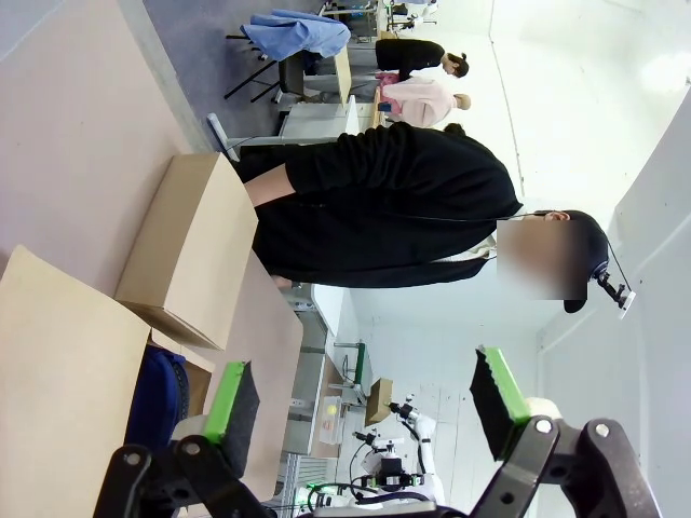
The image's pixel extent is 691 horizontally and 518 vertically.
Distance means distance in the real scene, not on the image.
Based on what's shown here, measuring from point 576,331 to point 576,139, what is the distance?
1.676m

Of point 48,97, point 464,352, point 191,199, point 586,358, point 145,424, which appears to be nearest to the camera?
point 48,97

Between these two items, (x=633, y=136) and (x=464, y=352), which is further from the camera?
(x=464, y=352)

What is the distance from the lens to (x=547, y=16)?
9.206 ft

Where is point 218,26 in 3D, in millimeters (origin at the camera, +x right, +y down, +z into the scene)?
(-675, -1270, 1742)

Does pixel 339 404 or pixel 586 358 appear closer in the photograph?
pixel 339 404

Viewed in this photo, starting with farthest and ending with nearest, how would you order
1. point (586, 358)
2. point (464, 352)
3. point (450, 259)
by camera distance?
point (464, 352) > point (586, 358) > point (450, 259)

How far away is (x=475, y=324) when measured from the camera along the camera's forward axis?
3.960m

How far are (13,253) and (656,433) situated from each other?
8.795 feet

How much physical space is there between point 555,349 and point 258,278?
342.7cm

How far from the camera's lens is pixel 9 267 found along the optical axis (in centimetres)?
21.9

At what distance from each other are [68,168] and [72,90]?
9.0 centimetres

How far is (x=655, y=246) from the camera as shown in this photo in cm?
205.1

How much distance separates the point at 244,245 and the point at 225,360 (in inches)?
10.83

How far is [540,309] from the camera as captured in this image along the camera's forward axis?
355.9 cm

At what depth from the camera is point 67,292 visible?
27.9 centimetres

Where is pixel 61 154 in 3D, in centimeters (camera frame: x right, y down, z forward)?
(-30.6, -11.8, 33.1)

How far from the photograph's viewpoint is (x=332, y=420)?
2.235 metres

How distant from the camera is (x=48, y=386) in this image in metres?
0.247

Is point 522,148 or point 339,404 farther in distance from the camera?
point 522,148

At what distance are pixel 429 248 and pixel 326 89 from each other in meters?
2.085

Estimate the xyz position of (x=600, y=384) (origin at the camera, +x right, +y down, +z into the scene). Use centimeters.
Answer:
(192.3, 90.3, 241.2)

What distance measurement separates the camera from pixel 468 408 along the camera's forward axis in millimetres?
3565
